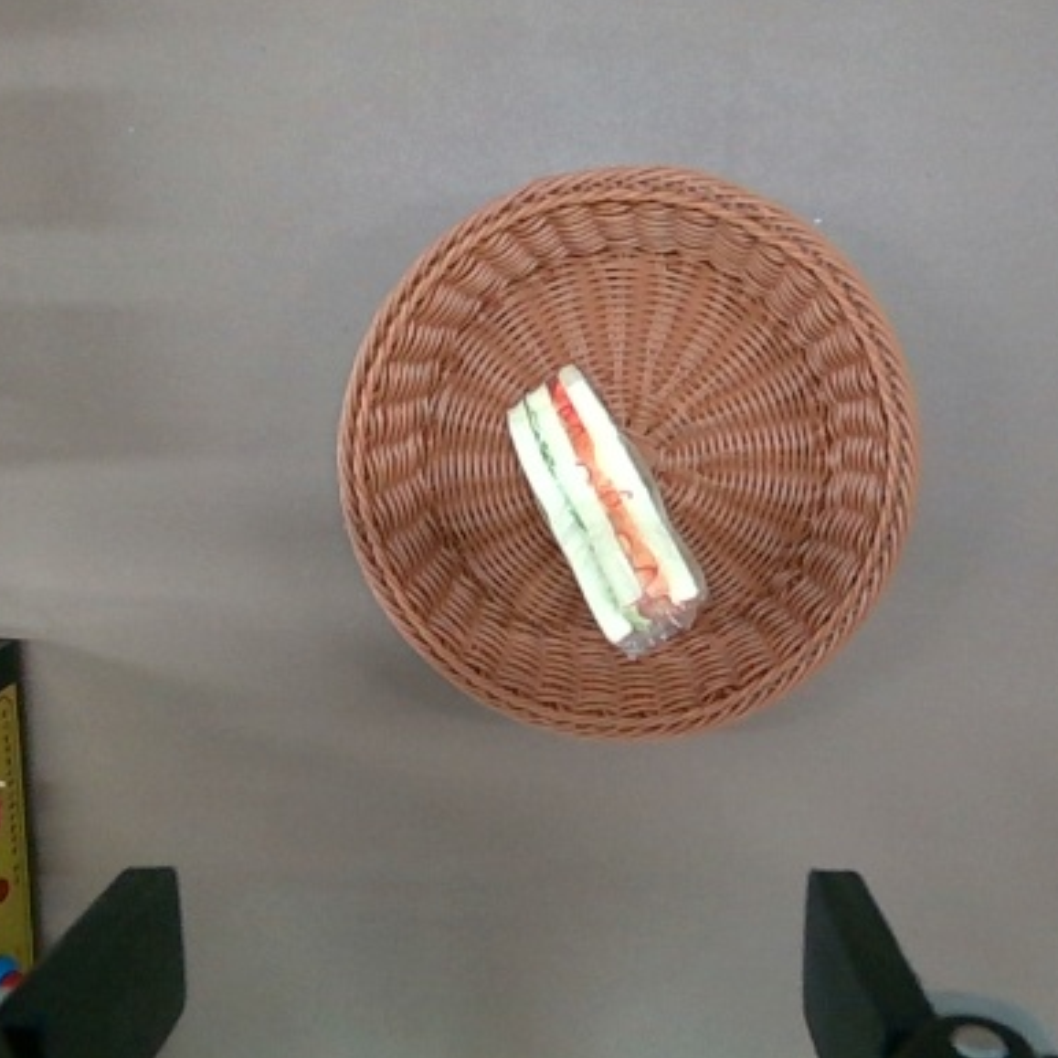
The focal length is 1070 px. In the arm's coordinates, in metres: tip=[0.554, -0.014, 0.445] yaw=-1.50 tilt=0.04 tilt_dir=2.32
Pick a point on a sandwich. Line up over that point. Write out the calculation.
Sandwich: pixel (607, 508)
Going straight down, the gripper lands at: (574, 514)
Offset right in the image ≈ 0.015 m
Offset up in the image ≈ 0.004 m
Image right, in the arm's axes = (cos(yaw), sin(yaw)) = (cos(-1.50), sin(-1.50)) = (0.071, -0.997)
Image up, in the arm's axes = (-sin(yaw), cos(yaw)) = (0.997, 0.071)
Move = offset right · image right + offset up · image up = 0.015 · (0.071, -0.997) + 0.004 · (0.997, 0.071) = (0.005, -0.015) m
New position = tip + move = (0.554, -0.014) + (0.005, -0.015) = (0.559, -0.029) m
Distance to move = √(0.005² + (-0.015)²) = 0.016 m
Lined up already (within 0.02 m)? 0.016 < 0.02, so yes
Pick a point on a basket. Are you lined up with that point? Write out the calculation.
Basket: pixel (793, 338)
Going straight down, the gripper lands at: (574, 514)
Offset right in the image ≈ 0.113 m
Offset up in the image ≈ 0.082 m
Image right, in the arm's axes = (cos(yaw), sin(yaw)) = (cos(-1.50), sin(-1.50)) = (0.071, -0.997)
Image up, in the arm's axes = (-sin(yaw), cos(yaw)) = (0.997, 0.071)
Move = offset right · image right + offset up · image up = 0.113 · (0.071, -0.997) + 0.082 · (0.997, 0.071) = (0.090, -0.107) m
New position = tip + move = (0.554, -0.014) + (0.090, -0.107) = (0.644, -0.121) m
Distance to move = √(0.090² + (-0.107)²) = 0.140 m
Lined up (within 0.02 m)? 0.140 ≥ 0.02, so no
